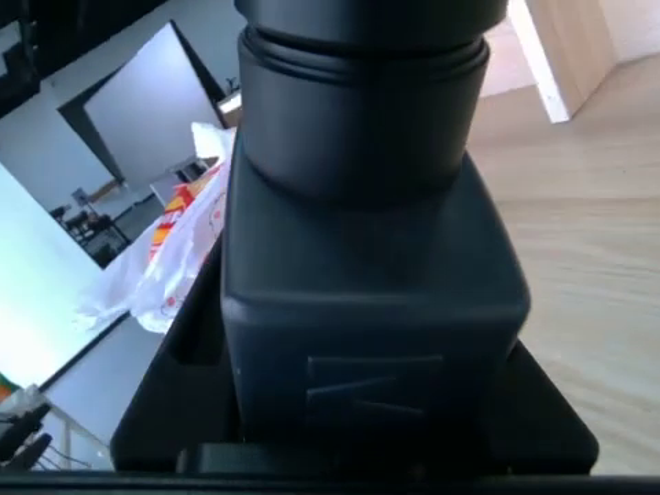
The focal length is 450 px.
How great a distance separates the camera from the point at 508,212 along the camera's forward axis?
0.319 meters

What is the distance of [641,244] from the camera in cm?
23.5

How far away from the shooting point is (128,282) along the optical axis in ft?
1.298

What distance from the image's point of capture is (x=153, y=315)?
15.99 inches

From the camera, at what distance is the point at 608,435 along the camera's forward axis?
17.0cm

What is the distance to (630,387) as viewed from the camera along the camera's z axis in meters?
0.180

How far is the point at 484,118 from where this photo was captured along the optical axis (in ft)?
1.569
